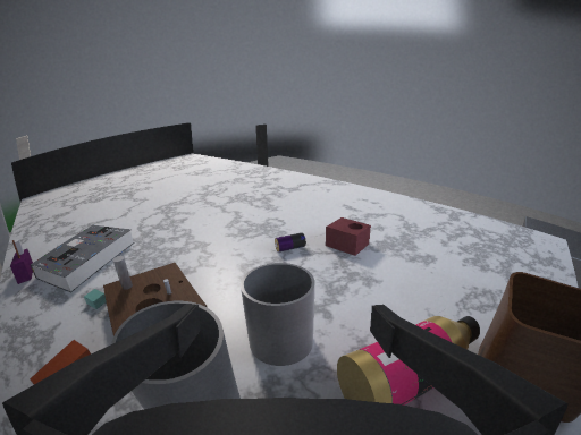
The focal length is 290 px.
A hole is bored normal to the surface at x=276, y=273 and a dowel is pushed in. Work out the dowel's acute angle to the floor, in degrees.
0
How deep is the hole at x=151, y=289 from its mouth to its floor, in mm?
7
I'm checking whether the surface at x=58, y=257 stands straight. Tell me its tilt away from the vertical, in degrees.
90
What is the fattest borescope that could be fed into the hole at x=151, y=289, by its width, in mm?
25
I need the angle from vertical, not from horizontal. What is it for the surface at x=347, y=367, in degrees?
0
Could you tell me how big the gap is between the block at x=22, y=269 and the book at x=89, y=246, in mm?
11
